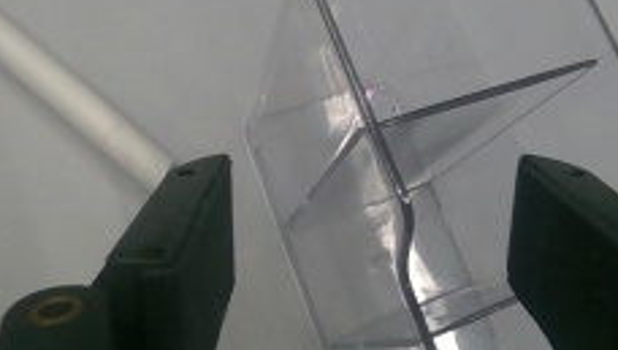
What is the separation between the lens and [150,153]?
7.38 inches

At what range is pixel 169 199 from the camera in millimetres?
86

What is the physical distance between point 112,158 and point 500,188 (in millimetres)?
143

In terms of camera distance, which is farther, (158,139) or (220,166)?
(158,139)

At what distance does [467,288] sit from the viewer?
21.2cm

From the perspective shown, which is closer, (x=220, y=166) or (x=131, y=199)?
(x=220, y=166)

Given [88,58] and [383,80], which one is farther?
[383,80]

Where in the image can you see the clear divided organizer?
(440, 172)

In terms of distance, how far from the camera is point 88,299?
0.066 metres

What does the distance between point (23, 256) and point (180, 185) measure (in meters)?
0.116

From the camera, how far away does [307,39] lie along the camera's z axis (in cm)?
13.7

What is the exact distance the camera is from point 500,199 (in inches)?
8.92

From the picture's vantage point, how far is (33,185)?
188mm

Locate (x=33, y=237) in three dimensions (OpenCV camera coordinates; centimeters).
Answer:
(-8.6, 1.9, 18.4)

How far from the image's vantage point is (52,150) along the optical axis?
192 millimetres

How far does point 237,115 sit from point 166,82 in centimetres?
2.7

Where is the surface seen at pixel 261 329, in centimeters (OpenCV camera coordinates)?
(-1.5, 5.0, 19.2)

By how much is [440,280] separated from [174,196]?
145 millimetres
